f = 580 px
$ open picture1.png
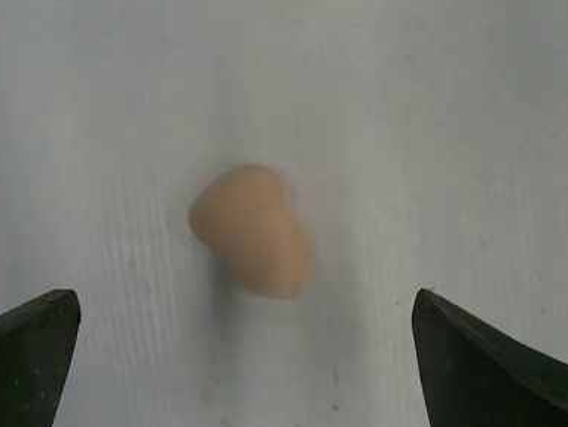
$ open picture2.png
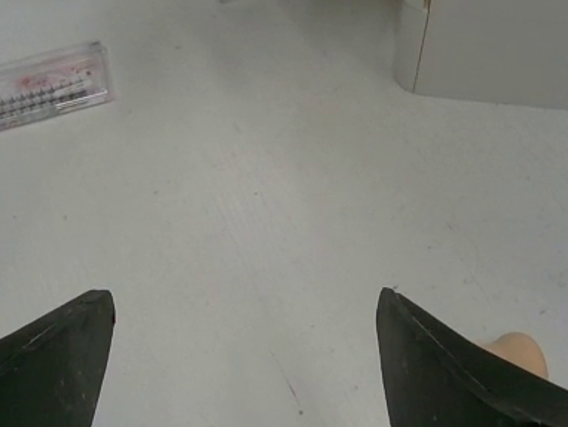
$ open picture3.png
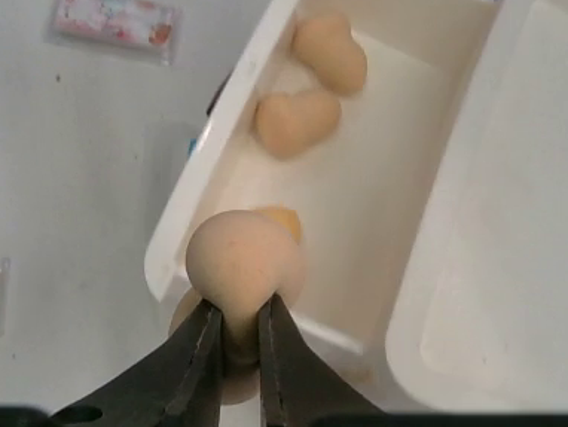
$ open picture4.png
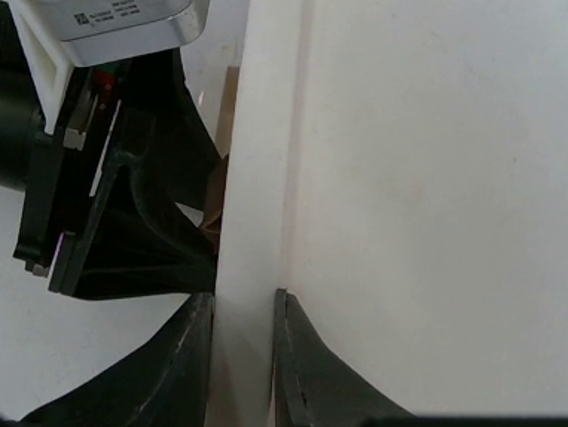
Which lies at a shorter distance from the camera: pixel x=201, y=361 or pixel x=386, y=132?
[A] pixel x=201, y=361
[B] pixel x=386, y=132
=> A
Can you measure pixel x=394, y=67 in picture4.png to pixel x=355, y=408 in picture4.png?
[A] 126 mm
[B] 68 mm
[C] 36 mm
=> A
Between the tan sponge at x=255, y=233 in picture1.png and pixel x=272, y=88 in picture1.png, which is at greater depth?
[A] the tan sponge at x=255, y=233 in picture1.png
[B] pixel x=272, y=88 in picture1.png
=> B
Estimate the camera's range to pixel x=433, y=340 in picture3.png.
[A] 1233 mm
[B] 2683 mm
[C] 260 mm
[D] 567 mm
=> C
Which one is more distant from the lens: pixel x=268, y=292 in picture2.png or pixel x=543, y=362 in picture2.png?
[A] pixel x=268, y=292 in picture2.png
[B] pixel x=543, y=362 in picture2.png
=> A
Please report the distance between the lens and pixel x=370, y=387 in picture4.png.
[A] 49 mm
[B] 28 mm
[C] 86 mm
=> C
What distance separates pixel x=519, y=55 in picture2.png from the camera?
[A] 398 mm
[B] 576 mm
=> A
